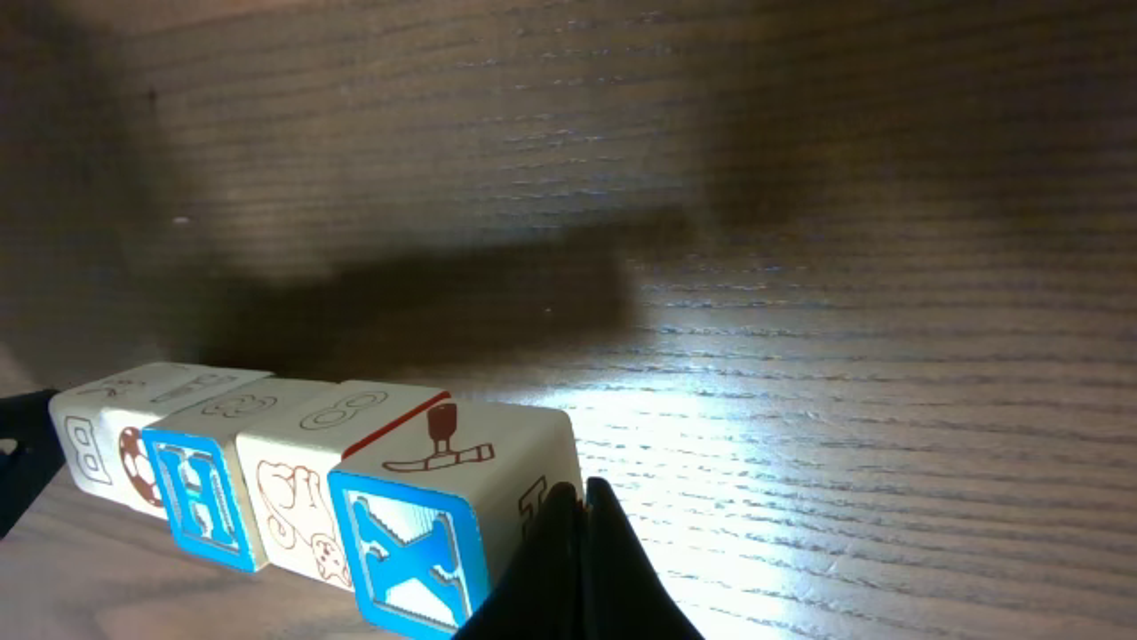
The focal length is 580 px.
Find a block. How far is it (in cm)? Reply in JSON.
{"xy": [439, 489], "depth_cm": 8.5}
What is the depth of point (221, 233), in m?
0.17
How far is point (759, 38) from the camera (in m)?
0.12
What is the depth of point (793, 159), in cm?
12.0
